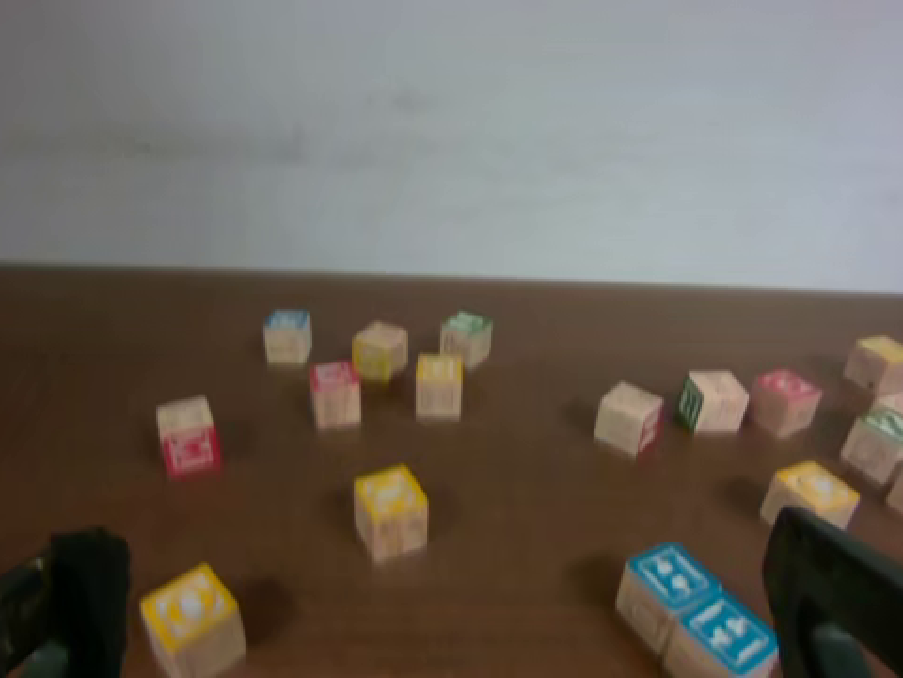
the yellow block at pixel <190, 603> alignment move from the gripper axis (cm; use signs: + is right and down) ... (-9.8, 13.8)
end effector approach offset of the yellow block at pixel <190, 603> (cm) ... 10.9
